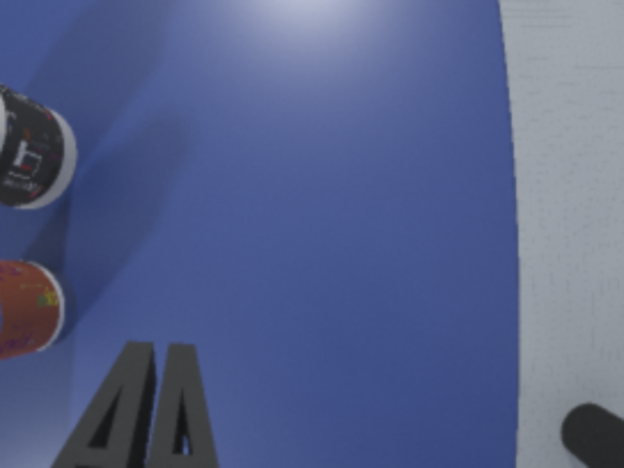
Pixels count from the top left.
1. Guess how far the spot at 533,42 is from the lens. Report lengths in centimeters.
Its depth is about 102.7 cm.
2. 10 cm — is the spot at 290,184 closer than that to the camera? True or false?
False
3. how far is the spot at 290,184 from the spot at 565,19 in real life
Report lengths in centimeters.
Roughly 91.2 cm in a straight line.
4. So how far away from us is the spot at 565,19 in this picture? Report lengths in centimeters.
Its depth is about 102.5 cm.
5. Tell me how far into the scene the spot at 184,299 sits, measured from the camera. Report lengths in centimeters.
Its depth is about 30.7 cm.
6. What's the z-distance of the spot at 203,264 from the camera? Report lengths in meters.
Looks like 0.308 m.
